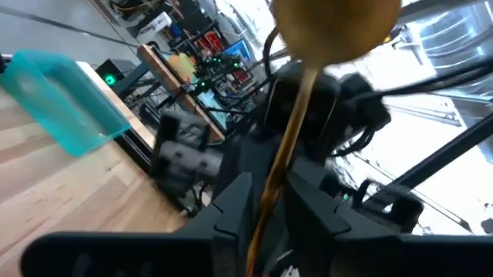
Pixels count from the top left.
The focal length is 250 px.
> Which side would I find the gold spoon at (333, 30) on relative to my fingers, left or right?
Right
